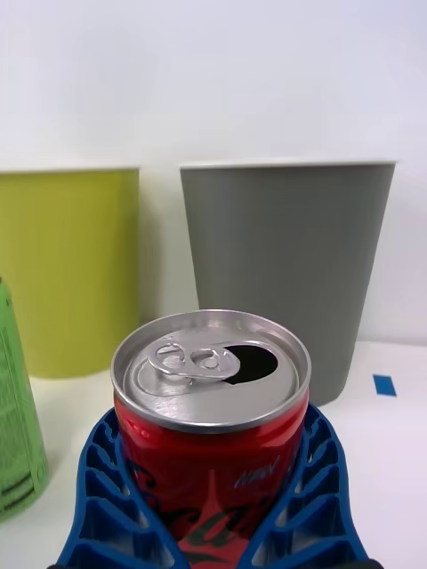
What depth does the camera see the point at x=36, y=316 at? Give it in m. 0.372 metres
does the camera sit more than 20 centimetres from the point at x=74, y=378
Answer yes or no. Yes
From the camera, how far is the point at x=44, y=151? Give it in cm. 49.9 centimetres
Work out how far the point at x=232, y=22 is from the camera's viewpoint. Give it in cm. 39.7 centimetres
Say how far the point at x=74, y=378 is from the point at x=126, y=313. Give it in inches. 3.8 inches
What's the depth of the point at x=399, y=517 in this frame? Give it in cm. 24.1 centimetres
